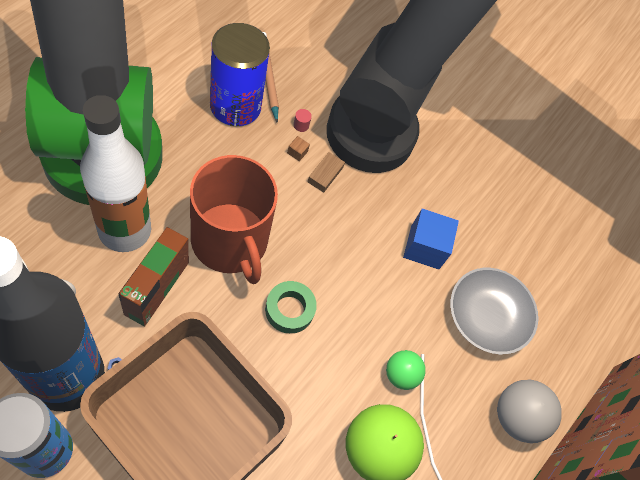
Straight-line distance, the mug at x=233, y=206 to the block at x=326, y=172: 12.3 cm.
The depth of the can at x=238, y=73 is 79.6 cm.
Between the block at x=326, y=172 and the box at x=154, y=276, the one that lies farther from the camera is the block.
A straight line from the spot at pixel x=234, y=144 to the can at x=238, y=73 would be 11.1 cm long.
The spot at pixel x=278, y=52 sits 95.7 cm from the camera.
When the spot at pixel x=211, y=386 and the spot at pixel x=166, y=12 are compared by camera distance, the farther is the spot at pixel x=166, y=12.
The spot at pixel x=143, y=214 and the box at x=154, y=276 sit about 7.3 cm from each other.
